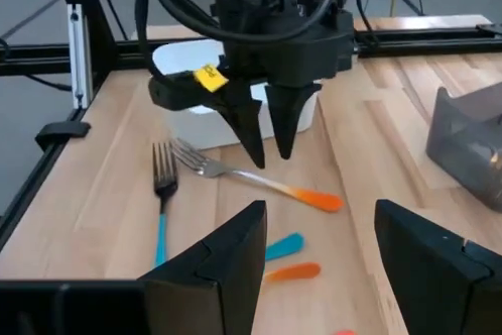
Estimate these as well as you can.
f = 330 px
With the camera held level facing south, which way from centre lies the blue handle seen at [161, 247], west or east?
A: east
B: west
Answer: A
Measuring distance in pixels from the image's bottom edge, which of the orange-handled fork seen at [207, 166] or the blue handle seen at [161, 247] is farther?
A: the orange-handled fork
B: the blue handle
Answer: A
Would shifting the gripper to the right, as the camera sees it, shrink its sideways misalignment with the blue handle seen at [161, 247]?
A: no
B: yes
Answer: A
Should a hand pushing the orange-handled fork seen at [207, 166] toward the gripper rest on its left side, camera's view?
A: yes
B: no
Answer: A
